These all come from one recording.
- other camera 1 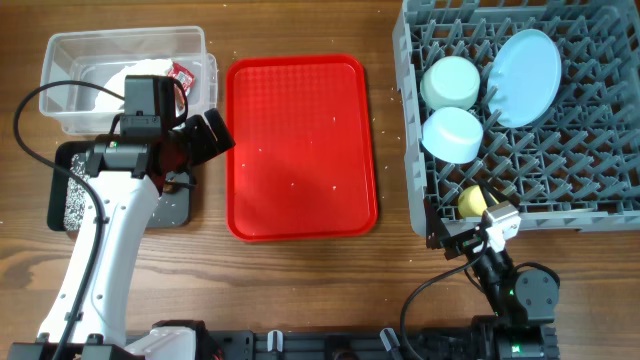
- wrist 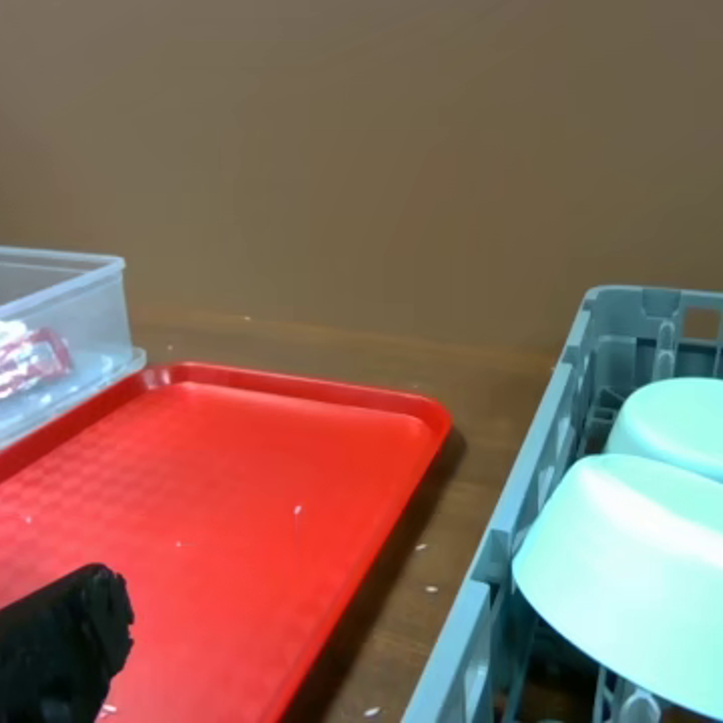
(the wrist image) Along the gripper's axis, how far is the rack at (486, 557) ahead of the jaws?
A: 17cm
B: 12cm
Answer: B
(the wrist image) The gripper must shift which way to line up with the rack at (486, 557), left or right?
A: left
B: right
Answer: B
